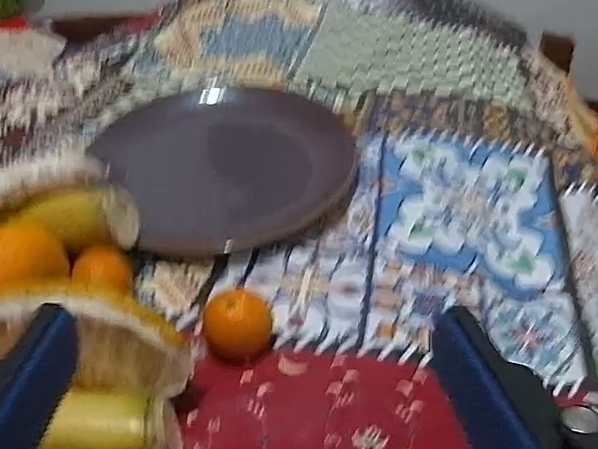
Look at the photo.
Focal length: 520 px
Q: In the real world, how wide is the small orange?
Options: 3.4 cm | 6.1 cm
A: 3.4 cm
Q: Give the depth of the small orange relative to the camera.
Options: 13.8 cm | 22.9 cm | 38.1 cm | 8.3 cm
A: 22.9 cm
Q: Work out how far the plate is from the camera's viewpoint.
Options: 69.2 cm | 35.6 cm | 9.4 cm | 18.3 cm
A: 35.6 cm
